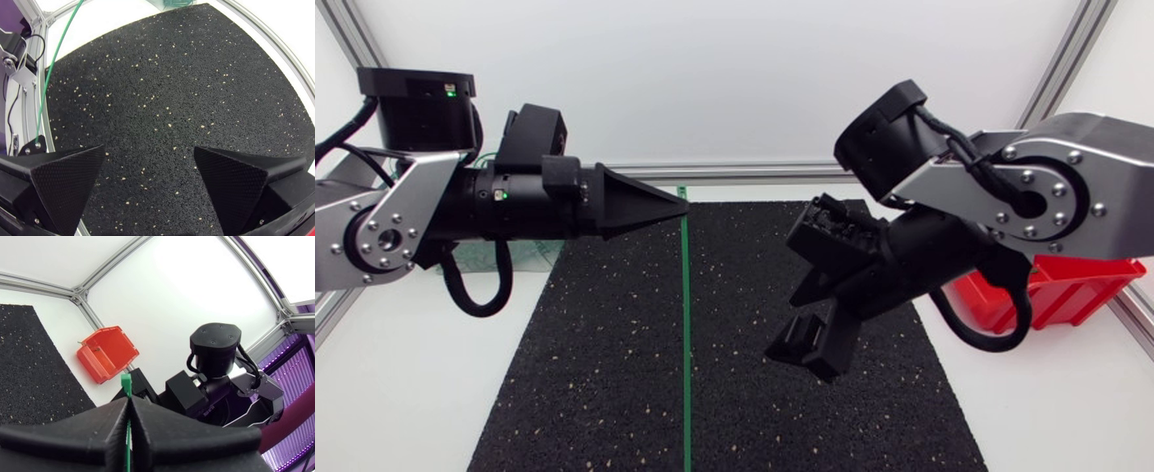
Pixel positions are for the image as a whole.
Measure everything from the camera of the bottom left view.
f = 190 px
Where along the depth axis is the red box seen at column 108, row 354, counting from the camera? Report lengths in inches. It's 29.3in away.
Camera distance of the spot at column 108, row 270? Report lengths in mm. 801mm.
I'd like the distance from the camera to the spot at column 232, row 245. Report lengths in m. I'd say 0.706m.
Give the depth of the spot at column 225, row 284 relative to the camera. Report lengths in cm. I'd say 75.9cm.
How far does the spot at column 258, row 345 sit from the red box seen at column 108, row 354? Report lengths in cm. roughly 65.8cm
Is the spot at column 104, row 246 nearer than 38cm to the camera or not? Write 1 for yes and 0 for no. 0
